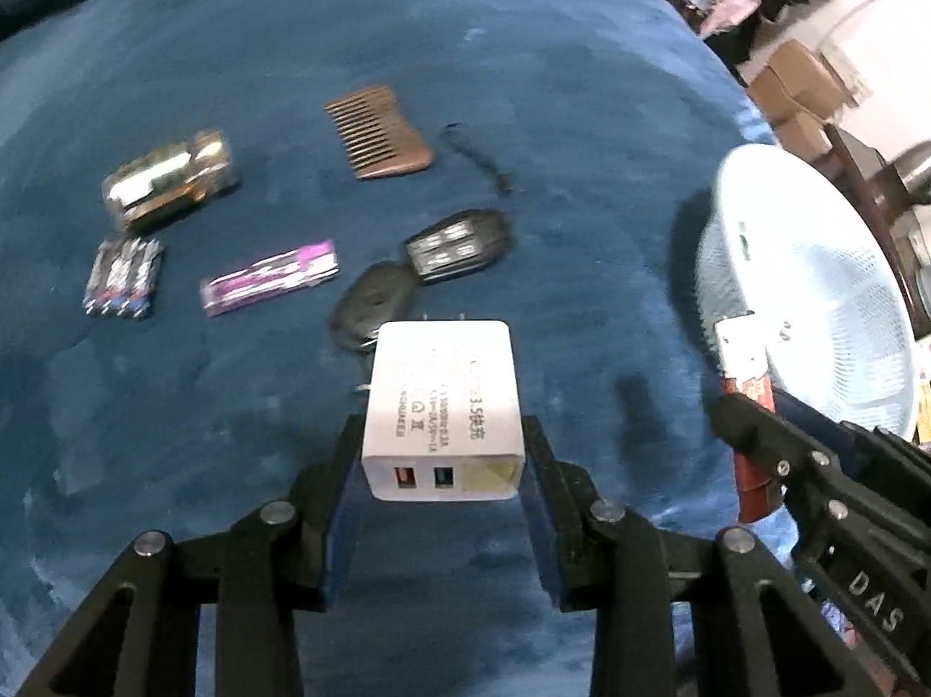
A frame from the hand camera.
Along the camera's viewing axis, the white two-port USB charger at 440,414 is 11 cm out.
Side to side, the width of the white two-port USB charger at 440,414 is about 4 cm.
